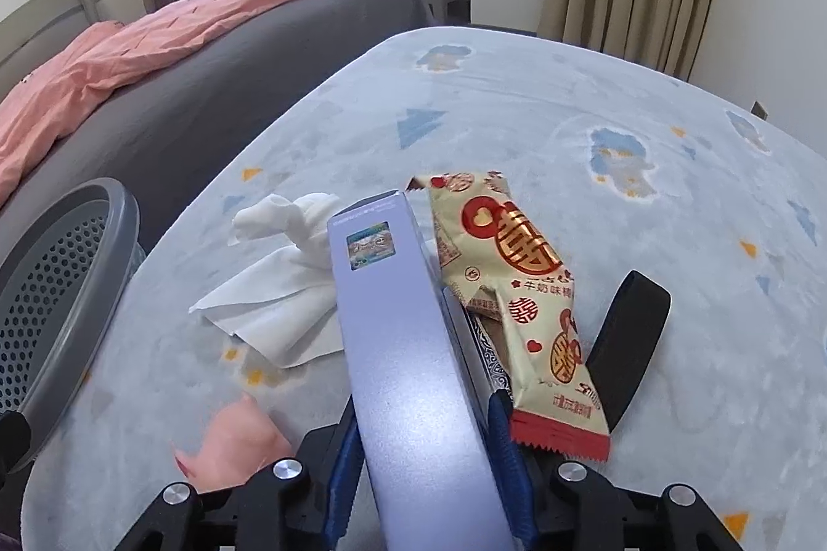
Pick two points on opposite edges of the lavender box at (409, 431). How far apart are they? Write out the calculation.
True size: about 3.2 cm
Endpoints: (363, 445), (480, 411)
Size in pixels = sqrt((480 - 363)^2 + (445 - 411)^2) = 122 px
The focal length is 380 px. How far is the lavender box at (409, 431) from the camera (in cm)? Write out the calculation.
Depth = focal length * true size / size in pixels = 380 * 3.2 / 122 = 10.0 cm
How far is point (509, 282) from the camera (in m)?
0.118
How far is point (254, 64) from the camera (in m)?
0.439
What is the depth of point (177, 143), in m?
0.375
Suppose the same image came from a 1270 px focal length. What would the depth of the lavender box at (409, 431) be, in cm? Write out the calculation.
Depth = focal length * true size / size in pixels = 1270 * 3.2 / 122 = 33.3 cm
